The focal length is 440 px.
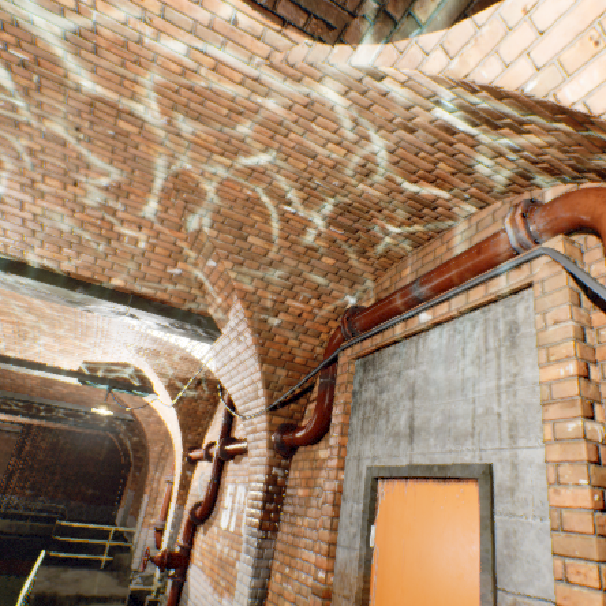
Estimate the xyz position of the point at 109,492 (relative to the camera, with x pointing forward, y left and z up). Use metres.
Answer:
(21.27, 9.16, -9.08)

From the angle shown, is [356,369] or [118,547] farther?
[118,547]

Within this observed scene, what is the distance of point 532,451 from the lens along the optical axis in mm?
2123

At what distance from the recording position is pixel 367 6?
1.93m

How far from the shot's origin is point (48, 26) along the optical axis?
2.51 metres

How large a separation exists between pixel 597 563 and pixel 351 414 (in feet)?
7.76

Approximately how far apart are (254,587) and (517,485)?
11.5ft

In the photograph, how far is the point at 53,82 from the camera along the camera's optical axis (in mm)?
2870

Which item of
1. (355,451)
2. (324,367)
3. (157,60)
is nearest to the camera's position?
(157,60)

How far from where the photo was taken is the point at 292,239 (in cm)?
397

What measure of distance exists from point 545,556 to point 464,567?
0.55 meters

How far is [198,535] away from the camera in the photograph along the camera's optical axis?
7482 millimetres

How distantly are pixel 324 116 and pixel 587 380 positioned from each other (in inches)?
80.6

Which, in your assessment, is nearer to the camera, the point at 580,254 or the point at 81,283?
the point at 580,254

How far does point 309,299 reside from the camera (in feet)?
14.9

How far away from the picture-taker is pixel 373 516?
10.4 ft

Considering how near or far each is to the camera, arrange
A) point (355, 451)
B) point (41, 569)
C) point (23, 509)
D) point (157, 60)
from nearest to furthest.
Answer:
point (157, 60)
point (355, 451)
point (41, 569)
point (23, 509)

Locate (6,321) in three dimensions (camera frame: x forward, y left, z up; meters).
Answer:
(7.54, 4.87, -0.32)

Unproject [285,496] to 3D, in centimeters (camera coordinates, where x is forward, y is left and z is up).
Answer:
(481, 18, -215)

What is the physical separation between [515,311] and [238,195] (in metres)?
2.27

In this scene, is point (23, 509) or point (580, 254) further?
point (23, 509)

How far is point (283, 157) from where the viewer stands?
3114 millimetres

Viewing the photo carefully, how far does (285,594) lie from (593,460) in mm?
3458
